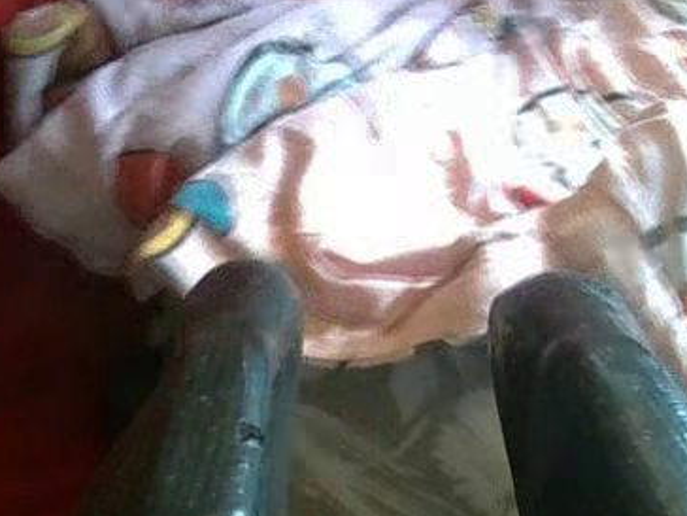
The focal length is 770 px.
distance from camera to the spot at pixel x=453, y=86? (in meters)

It's roughly 0.702 m from the lens.

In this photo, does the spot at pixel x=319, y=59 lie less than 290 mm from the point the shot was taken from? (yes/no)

No.

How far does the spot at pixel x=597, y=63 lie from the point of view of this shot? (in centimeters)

That's 80.8 cm.

